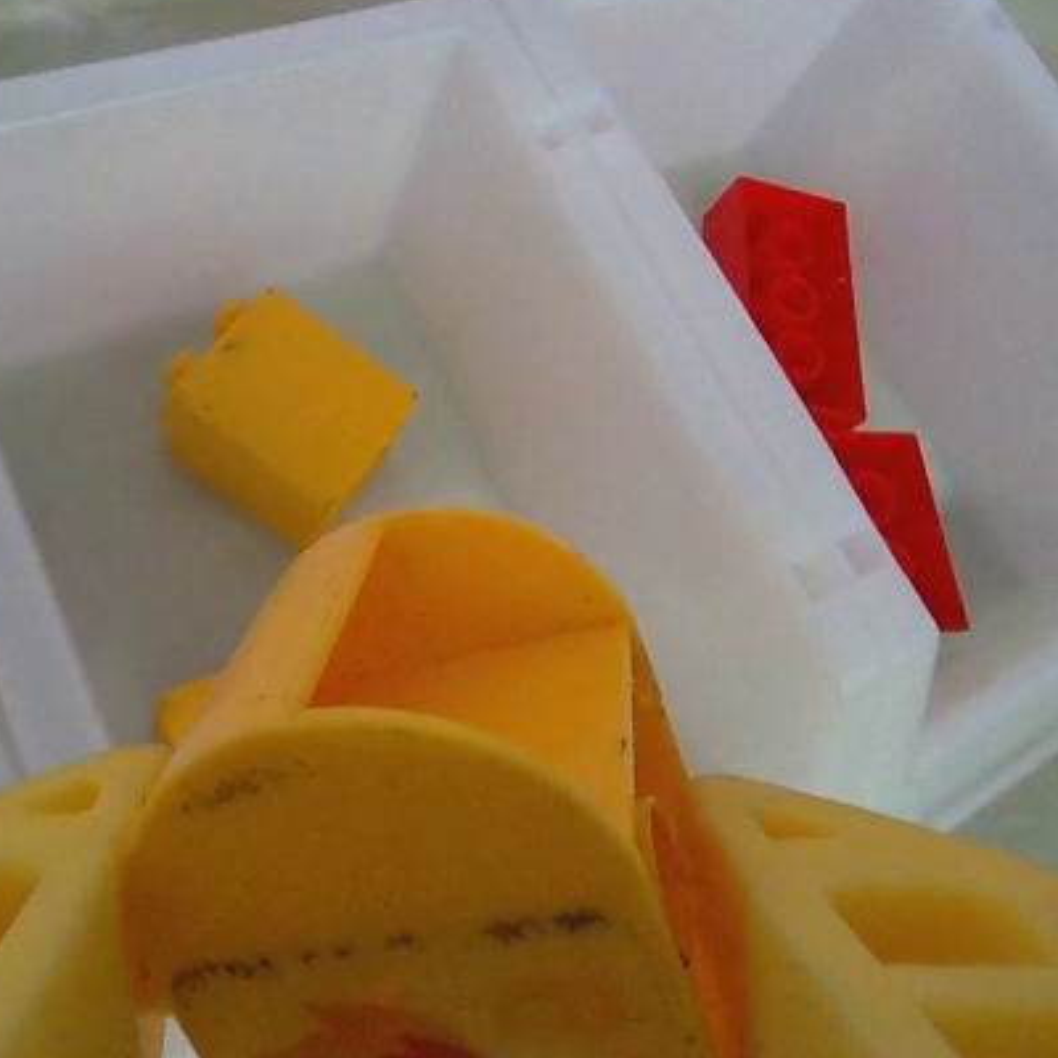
How wide is the yellow brick at pixel x=281, y=413 from the gripper's point of view, in millimeters?
roughly 40 millimeters
What is the distance between the camera and the yellow brick at pixel x=281, y=413, in millimeters?
roughly 201 millimeters
